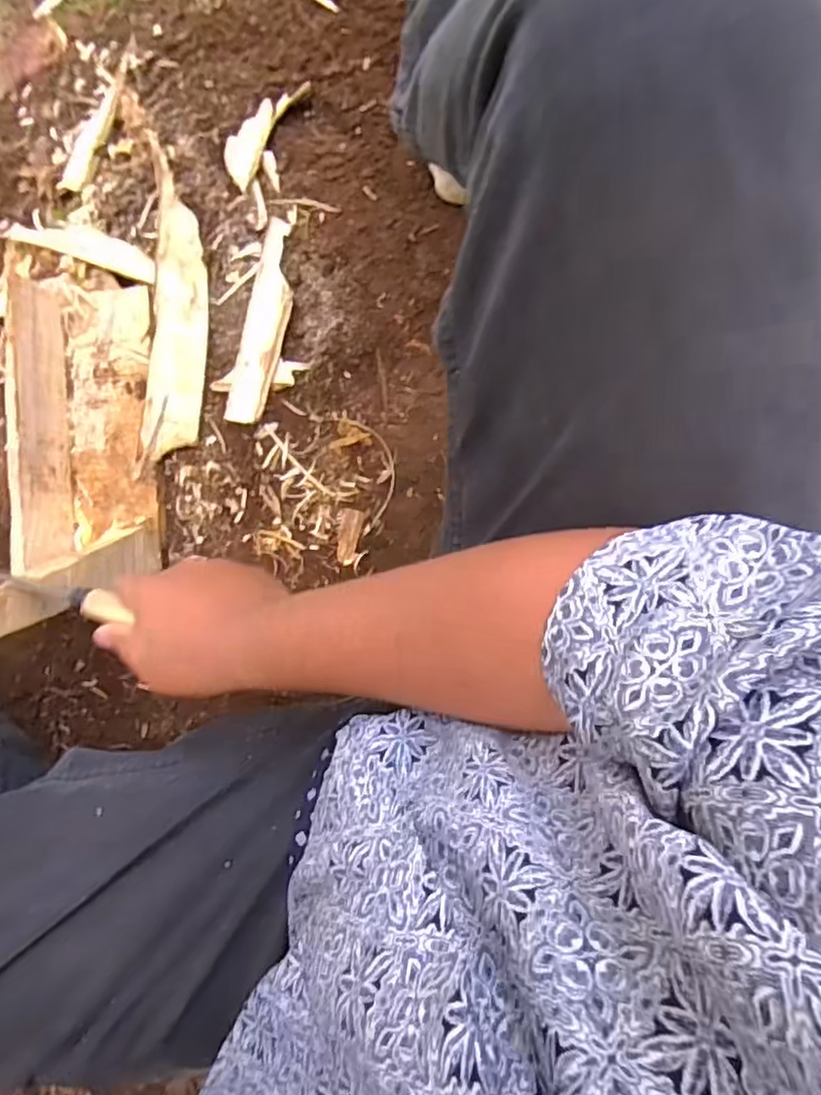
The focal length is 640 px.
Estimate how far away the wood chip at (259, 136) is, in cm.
64.8
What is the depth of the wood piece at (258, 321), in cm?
61.7
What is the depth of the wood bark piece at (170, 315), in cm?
62.7
